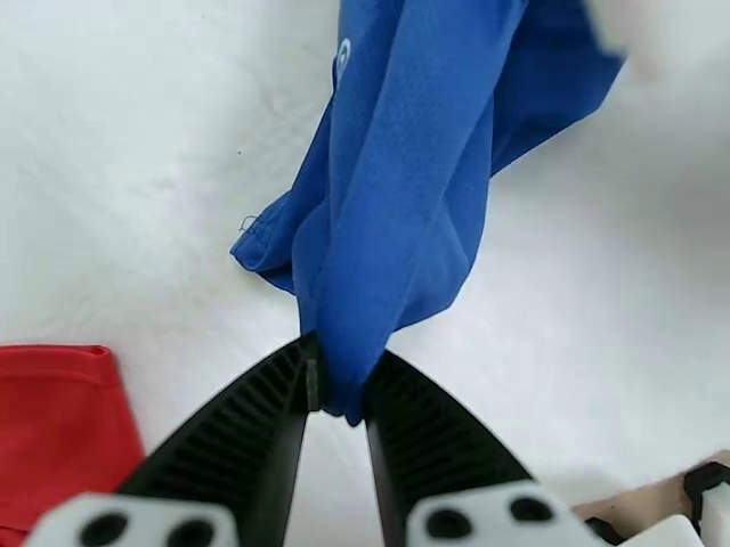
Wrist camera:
[request] Does the gap between the lens and the blue shirt at (400, 171) exceed 21 centimeters? (Y/N)
[reply] N
[request] Please estimate how far the surface at (631, 57) lies from the blue shirt at (400, 171). Round it.
[reply] That's roughly 11 centimeters.
[request] Looking at this photo, would you say the surface at (391, 423) is nearer to the camera than the surface at (536, 187)? (Y/N)
[reply] Y
[request] please estimate depth for the surface at (631, 57)
Round it.
[reply] Roughly 17 centimeters.
[request] Determine whether the surface at (541, 439) or the surface at (159, 501) is closer to the camera.
[reply] The surface at (159, 501) is nearer the lens.
[request] What distance is the surface at (50, 219) from the camera at? Round it.
[reply] About 21 centimeters.
[request] Is the separation between the surface at (213, 79) and the camera under 10 centimeters? (Y/N)
[reply] N
